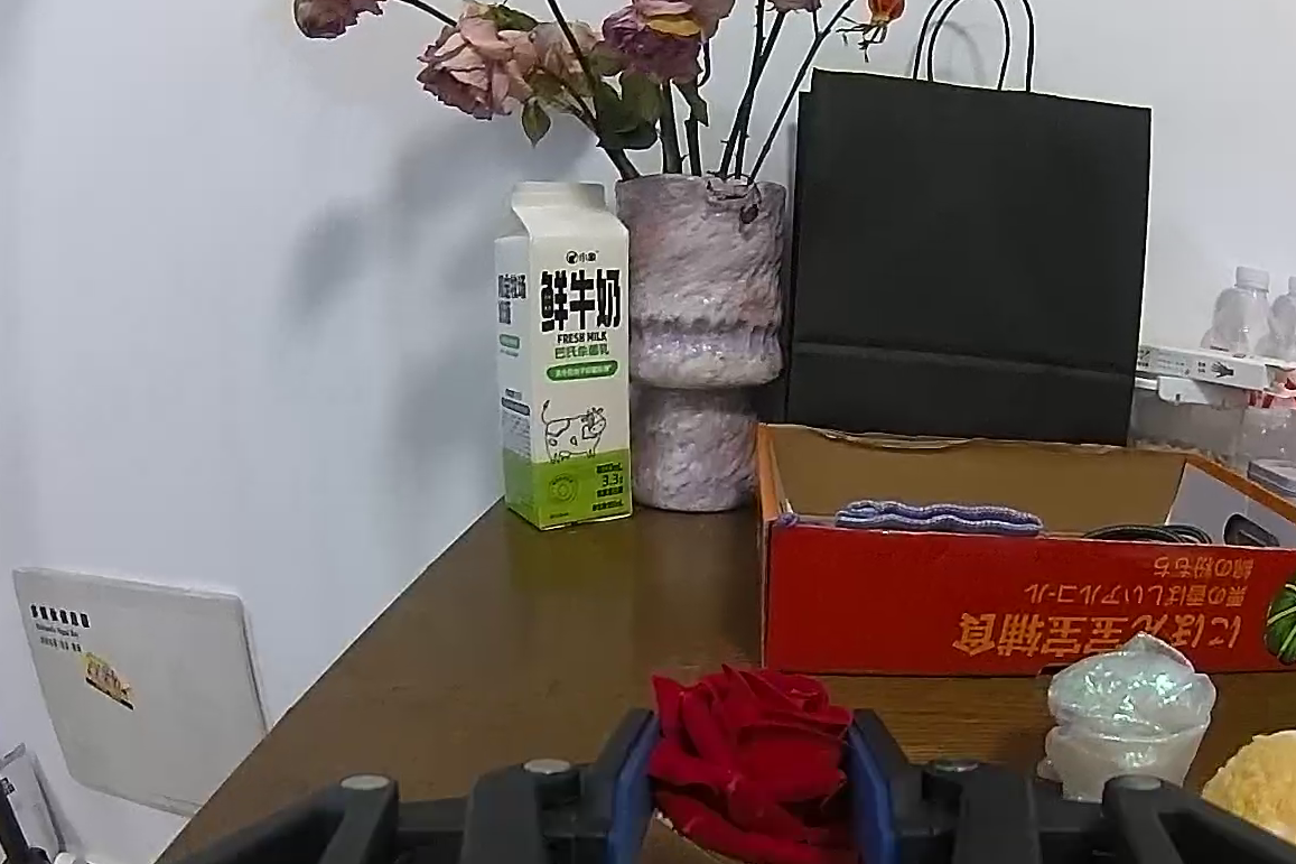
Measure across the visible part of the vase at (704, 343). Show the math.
Physical span: about 10.6 cm
Endpoints: (629, 342), (779, 345)
Span in pixels = sqrt((779 - 629)^2 + (345 - 342)^2) = 150 px
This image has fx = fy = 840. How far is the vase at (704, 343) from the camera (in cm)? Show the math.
Distance from the camera = focal length * physical span / span in pixels = 840 * 10.6 / 150 = 59.4 cm
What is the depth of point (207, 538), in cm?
76.4
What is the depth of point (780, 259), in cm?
58.5
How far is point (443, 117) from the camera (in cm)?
63.8
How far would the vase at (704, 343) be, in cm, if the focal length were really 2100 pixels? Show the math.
Distance from the camera = focal length * physical span / span in pixels = 2100 * 10.6 / 150 = 148.4 cm
